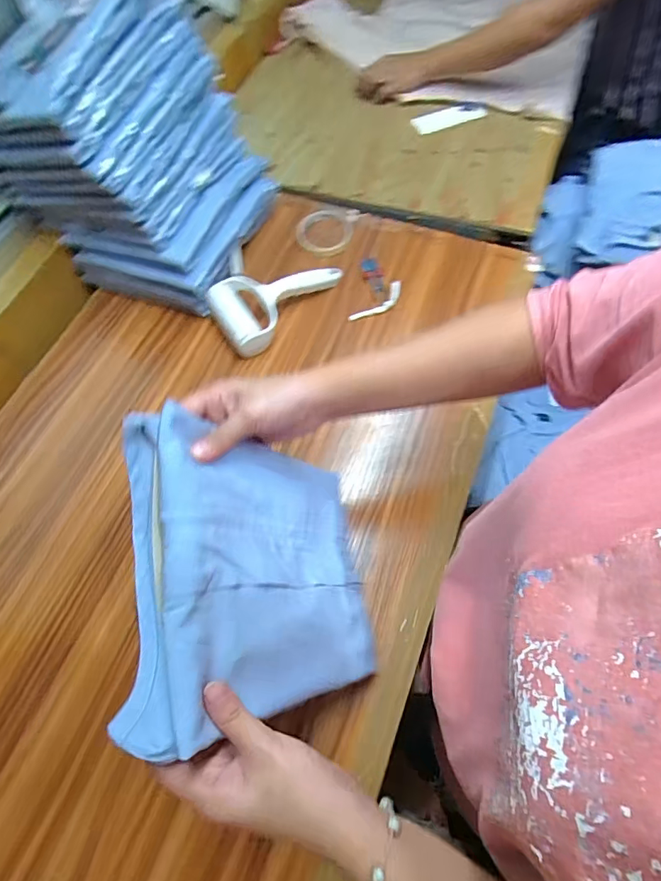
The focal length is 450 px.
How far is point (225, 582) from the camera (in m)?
0.344
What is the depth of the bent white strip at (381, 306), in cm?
63.7
